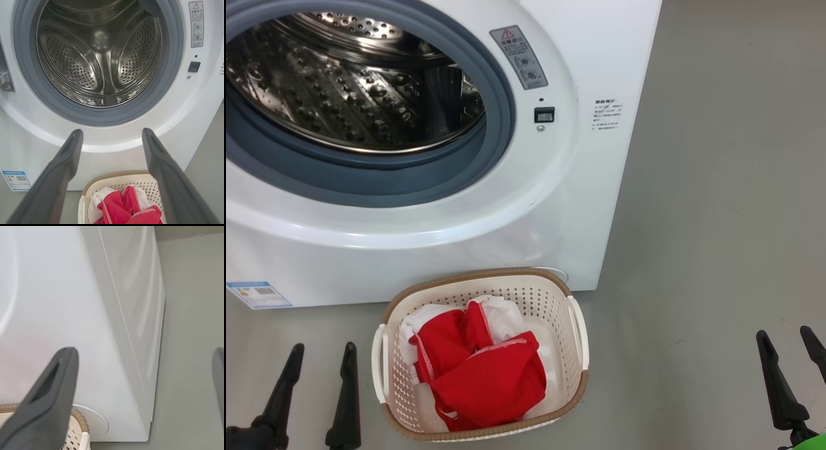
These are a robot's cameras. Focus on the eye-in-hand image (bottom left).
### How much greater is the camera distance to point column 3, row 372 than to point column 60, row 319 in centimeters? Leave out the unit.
8.5

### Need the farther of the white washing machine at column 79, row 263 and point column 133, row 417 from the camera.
point column 133, row 417

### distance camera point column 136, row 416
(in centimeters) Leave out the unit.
48.4

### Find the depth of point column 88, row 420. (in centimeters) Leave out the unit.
50.5

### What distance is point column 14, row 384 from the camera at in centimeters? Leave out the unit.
47.4

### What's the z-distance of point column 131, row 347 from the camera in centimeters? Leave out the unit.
45.4

